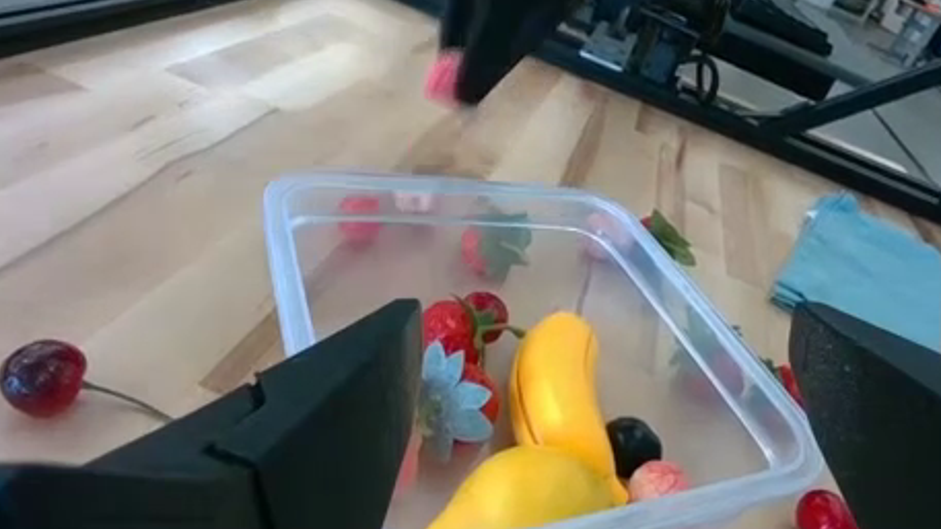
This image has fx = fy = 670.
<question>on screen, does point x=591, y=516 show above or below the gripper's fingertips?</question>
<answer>Below</answer>
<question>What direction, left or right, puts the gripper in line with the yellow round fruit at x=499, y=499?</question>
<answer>Left</answer>
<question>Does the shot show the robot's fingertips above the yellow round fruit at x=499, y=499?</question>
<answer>Yes</answer>
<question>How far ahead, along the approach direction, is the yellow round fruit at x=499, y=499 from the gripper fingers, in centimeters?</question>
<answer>~6.5 centimeters</answer>
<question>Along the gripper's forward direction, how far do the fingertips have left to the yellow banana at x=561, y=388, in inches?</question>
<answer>~4.7 inches</answer>
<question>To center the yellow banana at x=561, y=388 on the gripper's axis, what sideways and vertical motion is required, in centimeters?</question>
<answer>Left 0.6 centimeters, down 9.4 centimeters</answer>
